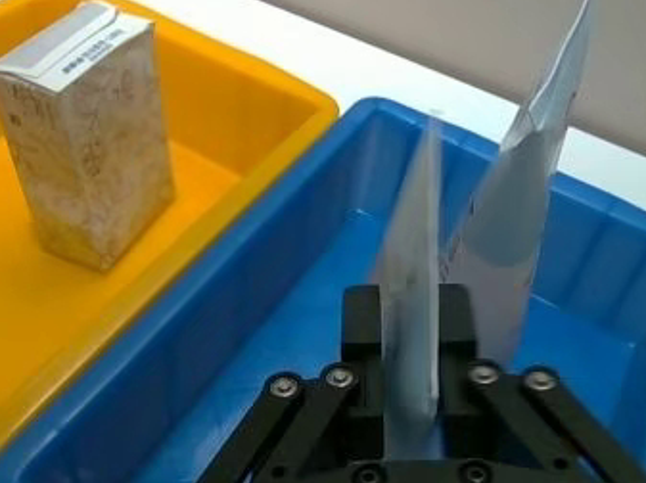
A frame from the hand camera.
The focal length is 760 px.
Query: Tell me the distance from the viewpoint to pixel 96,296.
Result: It's roughly 340 mm from the lens.
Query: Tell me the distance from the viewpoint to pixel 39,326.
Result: It's roughly 328 mm from the lens.
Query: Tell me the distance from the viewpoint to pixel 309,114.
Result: It's roughly 349 mm from the lens.
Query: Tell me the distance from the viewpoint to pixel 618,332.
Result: It's roughly 354 mm from the lens.
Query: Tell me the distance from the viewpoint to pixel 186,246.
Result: It's roughly 278 mm from the lens.
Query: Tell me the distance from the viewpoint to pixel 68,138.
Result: It's roughly 289 mm from the lens.
